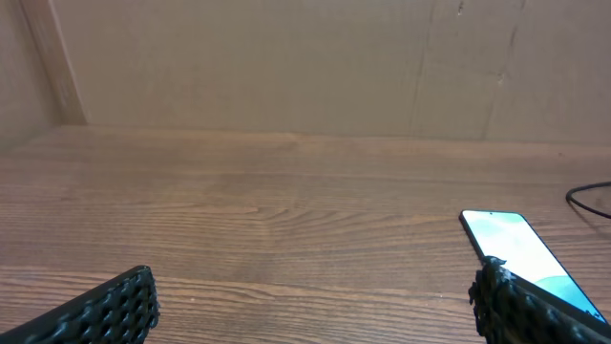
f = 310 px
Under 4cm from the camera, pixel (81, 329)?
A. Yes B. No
B
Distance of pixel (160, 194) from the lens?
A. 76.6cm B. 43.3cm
B
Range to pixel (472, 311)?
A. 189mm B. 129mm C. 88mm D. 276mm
D
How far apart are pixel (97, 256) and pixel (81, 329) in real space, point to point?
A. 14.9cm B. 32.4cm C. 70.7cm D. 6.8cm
B
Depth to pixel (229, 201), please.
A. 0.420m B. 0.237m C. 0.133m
A
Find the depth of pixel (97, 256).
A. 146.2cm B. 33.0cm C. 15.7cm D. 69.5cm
B
